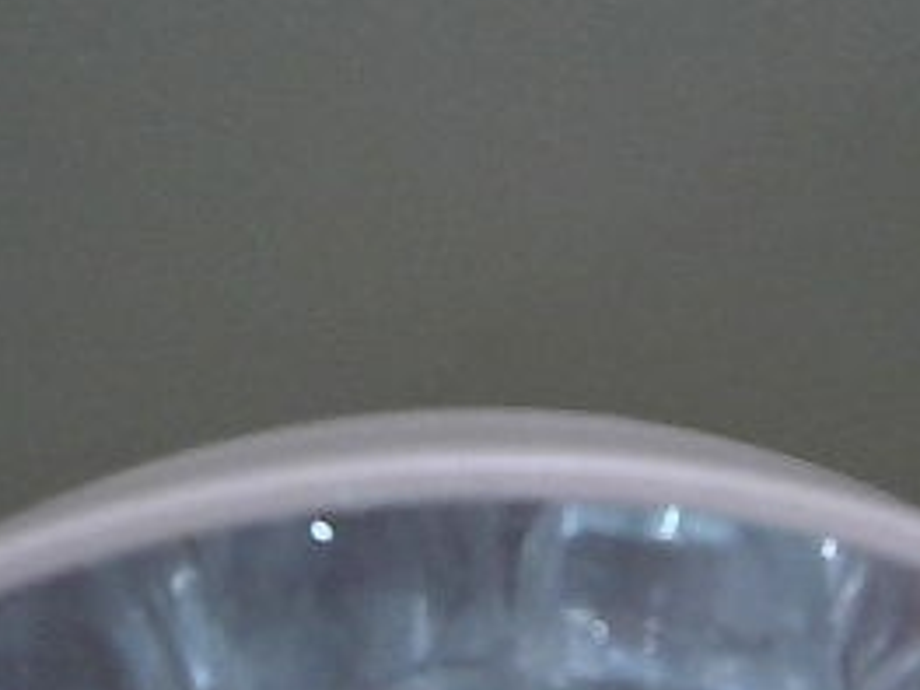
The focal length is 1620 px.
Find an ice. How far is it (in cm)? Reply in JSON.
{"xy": [669, 604], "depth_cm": 16.5}
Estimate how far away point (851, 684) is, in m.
0.17
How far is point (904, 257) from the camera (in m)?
0.22
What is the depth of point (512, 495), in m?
0.16
